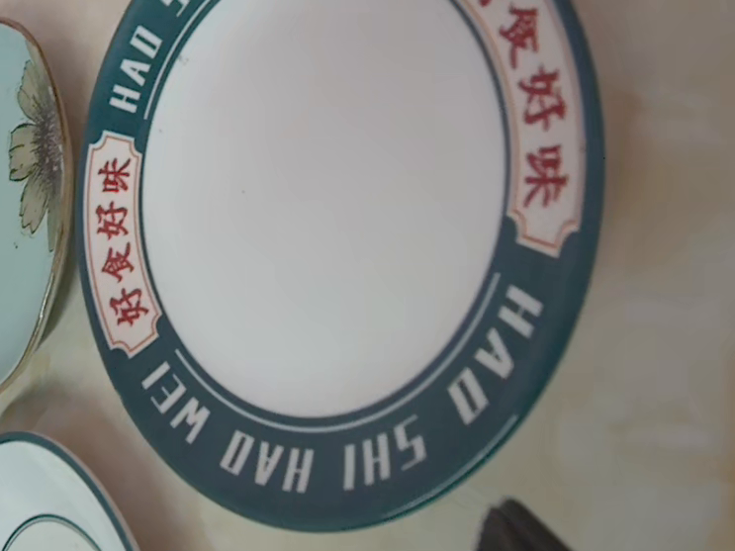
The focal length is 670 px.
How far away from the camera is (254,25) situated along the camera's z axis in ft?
0.80

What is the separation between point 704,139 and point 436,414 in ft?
0.30

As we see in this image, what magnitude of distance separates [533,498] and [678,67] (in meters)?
0.11

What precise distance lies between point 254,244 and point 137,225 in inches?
2.27

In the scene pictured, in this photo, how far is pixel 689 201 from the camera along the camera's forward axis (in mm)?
186

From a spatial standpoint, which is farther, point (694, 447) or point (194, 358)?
point (194, 358)

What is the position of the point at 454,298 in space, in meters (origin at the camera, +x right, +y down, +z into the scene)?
(0.022, 0.005, 0.208)

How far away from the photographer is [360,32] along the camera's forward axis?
0.740 ft

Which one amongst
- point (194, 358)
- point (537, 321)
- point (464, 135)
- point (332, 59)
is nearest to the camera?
point (537, 321)

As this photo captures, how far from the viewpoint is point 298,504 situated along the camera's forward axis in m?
0.21

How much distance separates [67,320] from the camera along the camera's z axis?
31.1cm

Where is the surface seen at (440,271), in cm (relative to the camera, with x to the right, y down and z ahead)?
(1.9, -0.2, 21.4)

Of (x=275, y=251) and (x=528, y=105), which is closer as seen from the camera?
(x=528, y=105)

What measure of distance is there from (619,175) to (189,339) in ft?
0.50

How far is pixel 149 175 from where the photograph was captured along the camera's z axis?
0.879ft

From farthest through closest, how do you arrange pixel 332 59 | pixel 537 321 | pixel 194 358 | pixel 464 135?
pixel 194 358 → pixel 332 59 → pixel 464 135 → pixel 537 321

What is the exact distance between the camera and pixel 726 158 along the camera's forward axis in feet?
0.60

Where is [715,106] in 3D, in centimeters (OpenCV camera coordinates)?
(7.8, -3.9, 18.3)

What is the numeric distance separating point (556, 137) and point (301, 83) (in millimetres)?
97

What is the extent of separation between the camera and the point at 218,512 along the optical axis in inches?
10.27

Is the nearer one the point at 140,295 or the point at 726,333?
the point at 726,333

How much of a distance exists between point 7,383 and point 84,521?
0.234 ft

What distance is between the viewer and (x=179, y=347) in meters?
0.26
